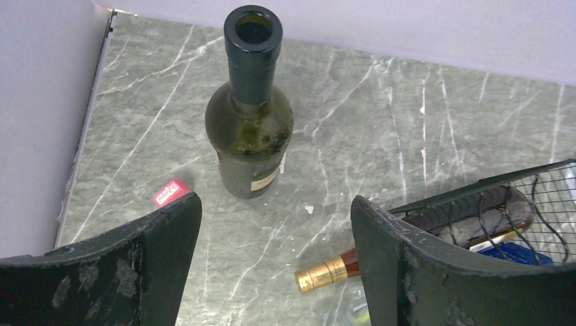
How much reach is still needed along the approach axis to get level with the dark bottle at pixel (248,111) (centimetres)? No need to be exact. Say it as you would aloud.
seven centimetres
Check whether the gold foil cap lies right of the TCP. (Y/N)
Y
does the tool need to go right to center on the dark bottle at pixel (248,111)
(Y/N)
N
